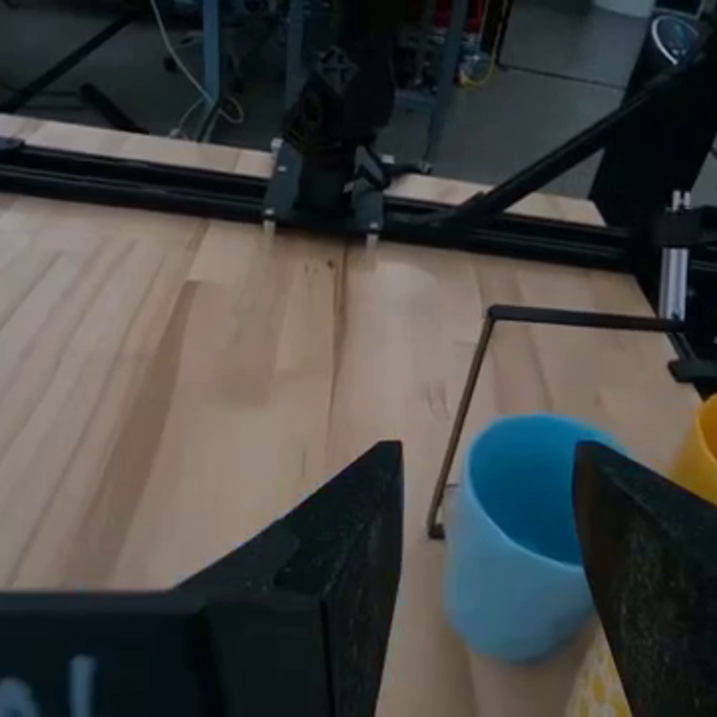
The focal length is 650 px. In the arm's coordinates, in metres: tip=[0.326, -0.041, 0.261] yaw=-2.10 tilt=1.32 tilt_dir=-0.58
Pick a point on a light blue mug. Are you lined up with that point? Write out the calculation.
Light blue mug: pixel (518, 596)
Where the gripper would land, going straight down: below the image
Error right in the image ≈ 0.060 m
Error up in the image ≈ 0.111 m
Image right, in the arm's axes = (cos(yaw), sin(yaw)) = (cos(-2.10), sin(-2.10)) = (-0.505, -0.863)
Image up, in the arm's axes = (-sin(yaw), cos(yaw)) = (0.863, -0.505)
Move = error right · image right + error up · image up = 0.060 · (-0.505, -0.863) + 0.111 · (0.863, -0.505) = (0.065, -0.108) m
Goal = tip + move = (0.326, -0.041) + (0.065, -0.108) = (0.391, -0.149) m
Length of the move = √(0.065² + (-0.108)²) = 0.126 m
Lined up (within 0.02 m)? 0.126 ≥ 0.02, so no
